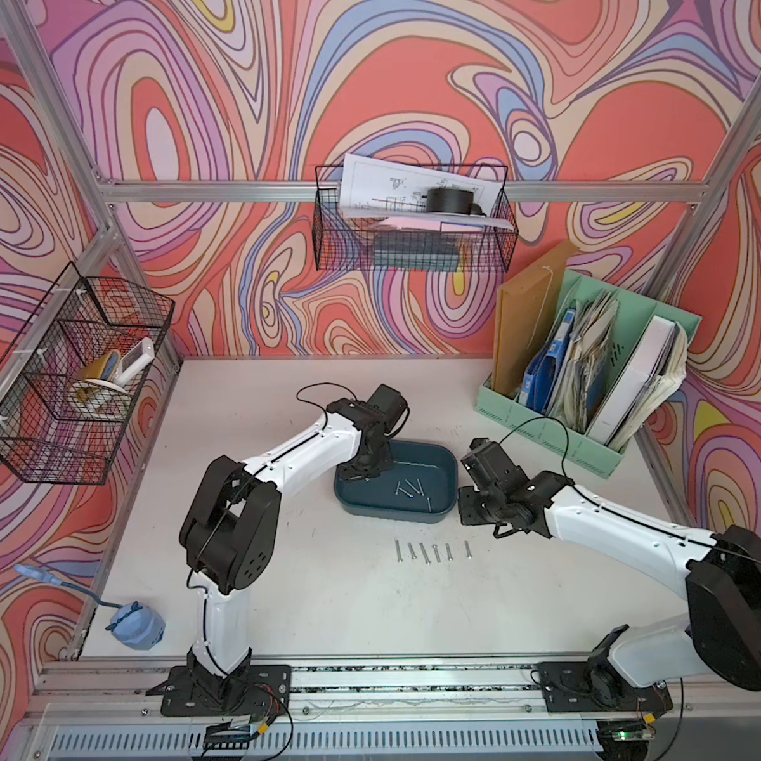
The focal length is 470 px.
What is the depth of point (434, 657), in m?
0.807
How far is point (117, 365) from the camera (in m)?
0.775
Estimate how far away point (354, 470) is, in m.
0.833
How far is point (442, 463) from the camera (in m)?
0.975
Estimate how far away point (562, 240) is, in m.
1.007
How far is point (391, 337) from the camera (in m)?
1.232
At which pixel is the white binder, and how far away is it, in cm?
(652, 350), 87.3 cm
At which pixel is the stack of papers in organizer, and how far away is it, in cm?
(593, 314), 95.1 cm
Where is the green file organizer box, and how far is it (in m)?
(587, 368), 0.912 m
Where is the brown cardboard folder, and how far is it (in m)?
(524, 304), 0.890 m
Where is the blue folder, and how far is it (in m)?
(539, 382), 0.996 m
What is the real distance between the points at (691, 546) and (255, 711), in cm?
66.1
